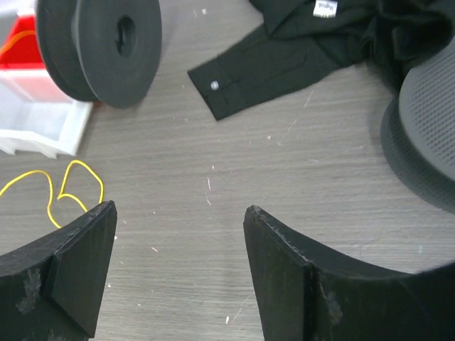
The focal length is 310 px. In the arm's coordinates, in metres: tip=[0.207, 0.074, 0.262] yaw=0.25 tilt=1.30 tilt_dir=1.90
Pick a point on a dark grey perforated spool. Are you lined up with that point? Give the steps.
Dark grey perforated spool: pixel (444, 90)
Where the gripper would land if it went straight down: (236, 271)
Error right in the picture ≈ 0.241 m
Error up in the picture ≈ 0.169 m
Picture right, in the arm's axes = (cos(yaw), sin(yaw)) = (cos(0.25), sin(0.25)) = (0.969, 0.247)
Picture up, in the arm's axes = (-sin(yaw), cos(yaw)) = (-0.247, 0.969)
Move = error right * picture right + error up * picture up = 0.241 * (0.969, 0.247) + 0.169 * (-0.247, 0.969) = (0.192, 0.223) m
Target = tip + move = (0.207, 0.074) + (0.192, 0.223) = (0.399, 0.297) m
Distance to move = sqrt(0.192^2 + 0.223^2) = 0.294 m
Lined up (within 0.02 m)? 0.294 >= 0.02, so no
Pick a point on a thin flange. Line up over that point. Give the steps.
Thin flange: pixel (448, 195)
Where the gripper would land if it went straight down: (236, 271)
Error right in the picture ≈ 0.245 m
Error up in the picture ≈ 0.073 m
Picture right, in the arm's axes = (cos(yaw), sin(yaw)) = (cos(0.25), sin(0.25)) = (0.969, 0.247)
Picture up, in the arm's axes = (-sin(yaw), cos(yaw)) = (-0.247, 0.969)
Move = error right * picture right + error up * picture up = 0.245 * (0.969, 0.247) + 0.073 * (-0.247, 0.969) = (0.219, 0.131) m
Target = tip + move = (0.207, 0.074) + (0.219, 0.131) = (0.426, 0.205) m
Distance to move = sqrt(0.219^2 + 0.131^2) = 0.255 m
Already lined up (within 0.02 m)? 0.255 >= 0.02, so no
